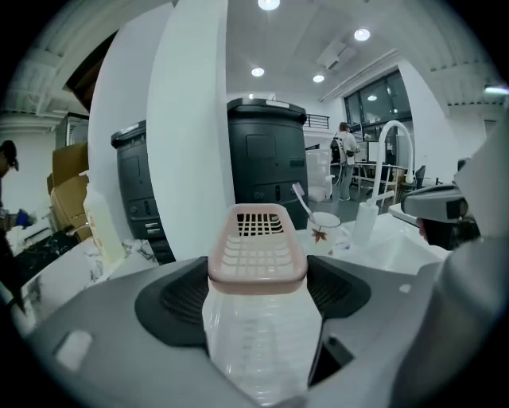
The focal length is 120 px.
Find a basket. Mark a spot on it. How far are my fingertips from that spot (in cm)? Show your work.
Where the fingertips would meet: pixel (264, 257), depth: about 11.0 cm
Basket: pixel (258, 262), depth: about 8.6 cm
Forward = object depth - fingertip depth = 8.6 - 11.0 = -2.4 cm
Right of the fingertips: about -0.6 cm
Down from the fingertips: about -0.8 cm
Straight-line distance = sqrt(forward^2 + right^2 + down^2) = sqrt((-2.4)^2 + (-0.6)^2 + (-0.8)^2) = 2.6 cm
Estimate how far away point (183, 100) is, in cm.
22.0
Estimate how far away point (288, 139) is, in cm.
59.8
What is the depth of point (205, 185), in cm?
28.6
